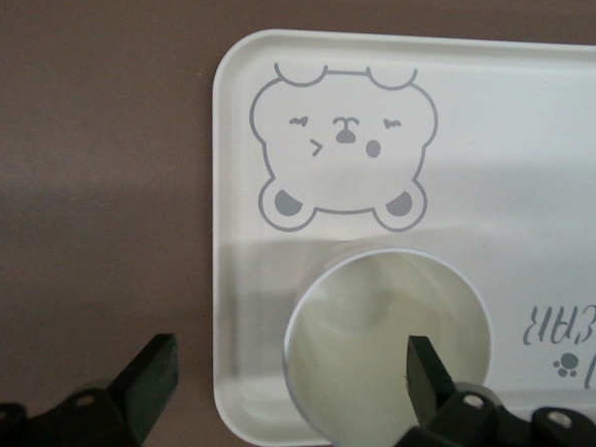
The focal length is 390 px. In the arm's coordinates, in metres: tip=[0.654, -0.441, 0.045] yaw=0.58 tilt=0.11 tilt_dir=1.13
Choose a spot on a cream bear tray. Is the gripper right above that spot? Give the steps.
Cream bear tray: pixel (478, 154)
Spot straight below the gripper: (291, 355)
Gap right in the image ~ 0.110 m
Gap up in the image ~ 0.089 m
Image right, in the arm's axes = (cos(yaw), sin(yaw)) = (cos(0.58), sin(0.58)) = (0.836, 0.548)
Image up, in the arm's axes = (-sin(yaw), cos(yaw)) = (-0.548, 0.836)
Move = gap right * image right + gap up * image up = 0.110 * (0.836, 0.548) + 0.089 * (-0.548, 0.836) = (0.043, 0.135) m
Target = tip + move = (0.654, -0.441) + (0.043, 0.135) = (0.697, -0.306) m
Length of the move = sqrt(0.043**2 + 0.135**2) = 0.142 m
Lined up (within 0.02 m)? 0.142 >= 0.02, so no
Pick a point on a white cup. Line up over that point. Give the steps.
White cup: pixel (377, 295)
Spot straight below the gripper: (291, 355)
Gap right in the image ~ 0.050 m
Gap up in the image ~ 0.011 m
Image right, in the arm's axes = (cos(yaw), sin(yaw)) = (cos(0.58), sin(0.58)) = (0.836, 0.548)
Image up, in the arm's axes = (-sin(yaw), cos(yaw)) = (-0.548, 0.836)
Move = gap right * image right + gap up * image up = 0.050 * (0.836, 0.548) + 0.011 * (-0.548, 0.836) = (0.036, 0.037) m
Target = tip + move = (0.654, -0.441) + (0.036, 0.037) = (0.690, -0.404) m
Length of the move = sqrt(0.036**2 + 0.037**2) = 0.052 m
Lined up to begin with (within 0.02 m)? 0.052 >= 0.02, so no
